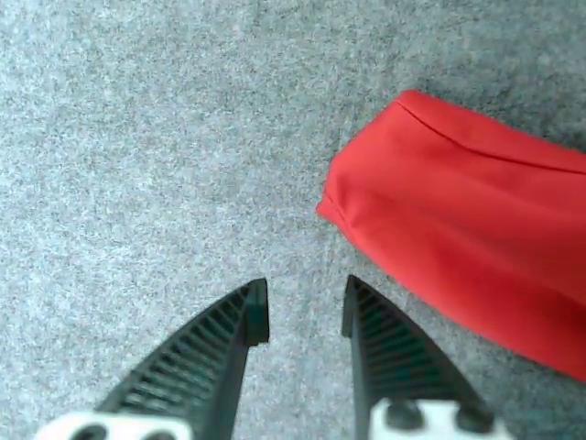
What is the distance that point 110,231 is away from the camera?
0.254m

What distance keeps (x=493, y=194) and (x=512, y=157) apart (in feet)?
0.059

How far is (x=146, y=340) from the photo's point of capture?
256 mm

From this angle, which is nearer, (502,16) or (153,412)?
(153,412)

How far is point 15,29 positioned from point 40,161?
0.083 m

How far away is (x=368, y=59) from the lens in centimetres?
22.1

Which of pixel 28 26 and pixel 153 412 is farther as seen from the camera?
pixel 28 26

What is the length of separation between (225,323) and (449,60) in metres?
0.181

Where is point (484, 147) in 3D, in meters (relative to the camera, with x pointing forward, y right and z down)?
(0.178, 0.083, -0.032)

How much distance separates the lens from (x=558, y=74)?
0.207 m

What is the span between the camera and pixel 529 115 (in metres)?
0.211

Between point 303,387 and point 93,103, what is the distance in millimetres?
209

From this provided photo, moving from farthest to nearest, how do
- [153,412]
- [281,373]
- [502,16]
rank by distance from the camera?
1. [281,373]
2. [502,16]
3. [153,412]

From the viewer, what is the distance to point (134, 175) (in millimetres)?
248

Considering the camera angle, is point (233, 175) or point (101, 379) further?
point (101, 379)

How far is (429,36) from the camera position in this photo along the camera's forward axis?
21.5cm

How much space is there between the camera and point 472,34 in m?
0.212

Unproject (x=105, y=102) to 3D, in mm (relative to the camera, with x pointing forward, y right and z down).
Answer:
(248, -111, -71)

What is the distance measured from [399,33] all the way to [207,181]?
0.132 m

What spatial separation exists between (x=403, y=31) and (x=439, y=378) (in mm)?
188

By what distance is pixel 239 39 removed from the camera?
9.11 inches

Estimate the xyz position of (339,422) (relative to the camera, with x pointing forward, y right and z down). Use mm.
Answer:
(237, 27, 115)

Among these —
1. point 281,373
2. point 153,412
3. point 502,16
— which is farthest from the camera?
point 281,373
